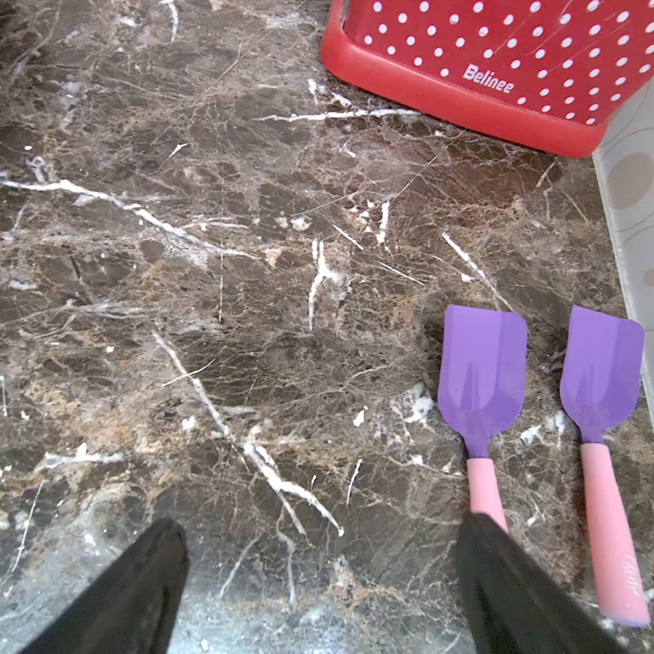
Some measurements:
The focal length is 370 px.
From where this photo was taken, how far away is the red polka-dot toaster seen at (x=526, y=71)? Answer: around 29.5 centimeters
From the tips of the fingers, how far forward along the approach axis is the purple shovel seen at (x=485, y=337)? Answer: around 17.3 centimeters
The red polka-dot toaster seen at (x=526, y=71): lateral and vertical shift needed to align the TCP? Answer: right 16.1 centimeters, then up 12.7 centimeters
Which way is the purple shovel seen at (x=485, y=337) from the fingertips, left or right, and how far? Answer: right 11.7 centimeters
